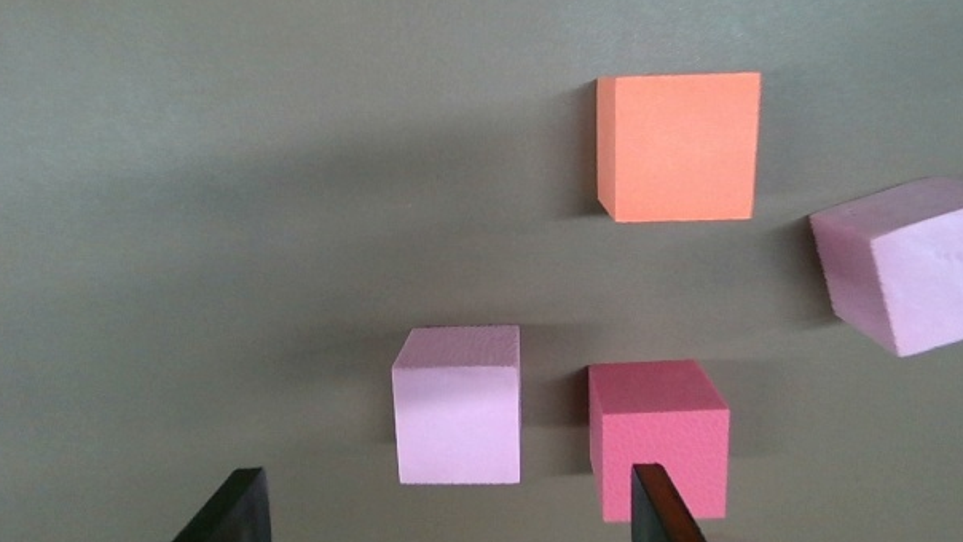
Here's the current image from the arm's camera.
Locate a pale pink block and estimate the distance from the camera (cm). Answer: (456, 400), 29 centimetres
Is the red block at (660, 434) less than 10 centimetres from the gripper's fingertips? (Y/N) Answer: N
